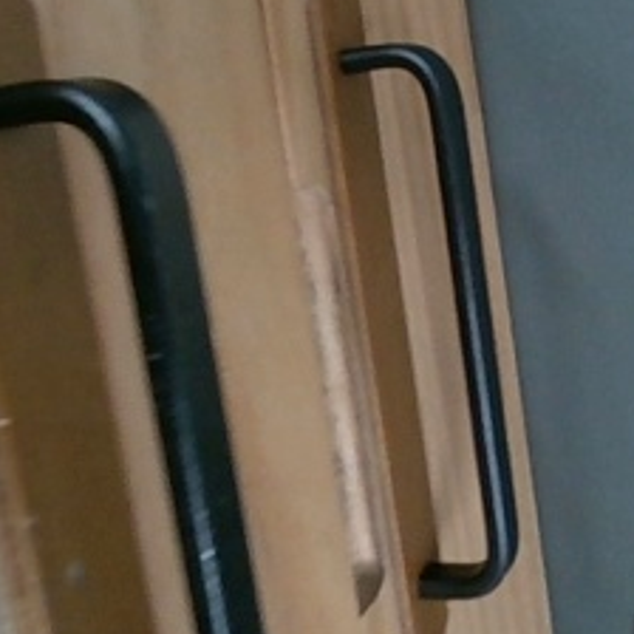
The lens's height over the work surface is 41.8 cm.
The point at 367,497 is 15.3 cm above the work surface.
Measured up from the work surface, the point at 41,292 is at 26.6 cm.
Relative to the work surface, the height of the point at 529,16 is 0.0 cm.
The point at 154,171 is 26.6 cm above the work surface.
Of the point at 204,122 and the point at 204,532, the point at 204,532 is higher.
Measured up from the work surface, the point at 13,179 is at 26.7 cm.
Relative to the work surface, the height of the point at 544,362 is 0.0 cm.
